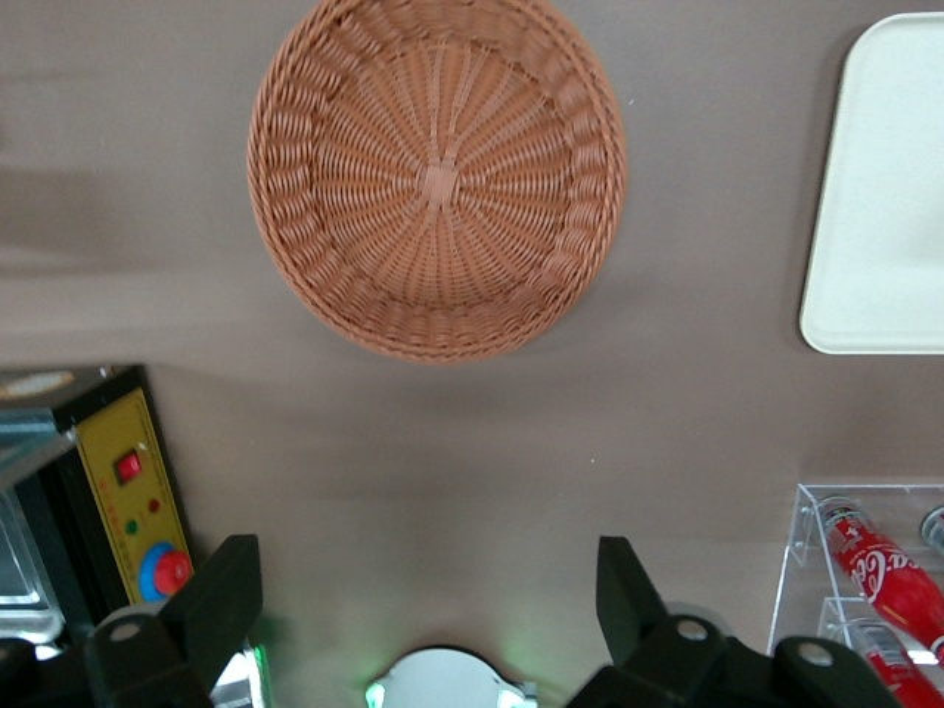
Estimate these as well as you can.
- distance, fingertips to the bare basket at <435, 176> (centimeters): 38
